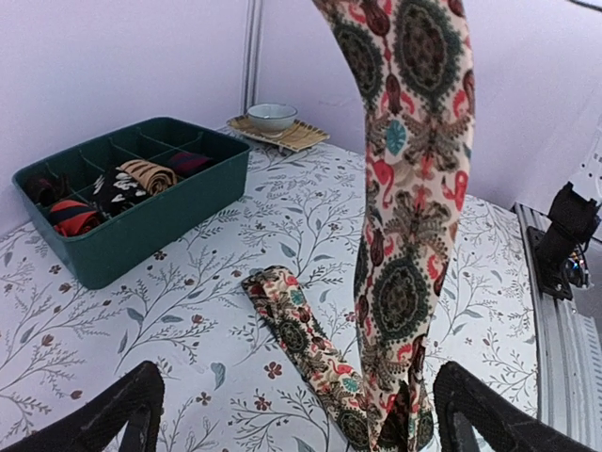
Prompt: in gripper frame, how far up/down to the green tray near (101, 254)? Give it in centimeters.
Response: down: 7 centimeters

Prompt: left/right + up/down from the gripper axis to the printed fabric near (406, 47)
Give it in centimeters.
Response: right: 4 centimeters, up: 10 centimeters

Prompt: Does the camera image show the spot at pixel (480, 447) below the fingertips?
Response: yes

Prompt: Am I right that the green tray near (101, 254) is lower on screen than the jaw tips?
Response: no

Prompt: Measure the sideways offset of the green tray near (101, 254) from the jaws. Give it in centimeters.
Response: left: 20 centimeters

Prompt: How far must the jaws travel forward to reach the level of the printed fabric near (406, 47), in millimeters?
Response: 62 millimeters

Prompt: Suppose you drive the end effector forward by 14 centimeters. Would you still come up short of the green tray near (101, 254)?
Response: yes

